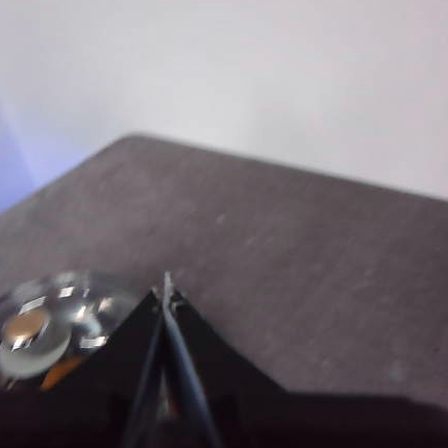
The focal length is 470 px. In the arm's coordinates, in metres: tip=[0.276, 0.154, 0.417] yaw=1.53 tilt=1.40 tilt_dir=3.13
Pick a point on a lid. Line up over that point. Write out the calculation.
Lid: pixel (36, 338)
Going straight down, the gripper lands: below the picture
Error right in the picture ~ -0.143 m
Error up in the picture ~ 0.200 m
Picture right, in the arm's axes = (cos(yaw), sin(yaw)) = (cos(1.53), sin(1.53)) = (0.041, 0.999)
Picture up, in the arm's axes = (-sin(yaw), cos(yaw)) = (-0.999, 0.041)
Move = error right * picture right + error up * picture up = -0.143 * (0.041, 0.999) + 0.200 * (-0.999, 0.041) = (-0.206, -0.135) m
Goal = tip + move = (0.276, 0.154) + (-0.206, -0.135) = (0.070, 0.019) m
Length of the move = sqrt((-0.206)**2 + (-0.135)**2) = 0.246 m
Lined up already (within 0.02 m)? 0.246 >= 0.02, so no
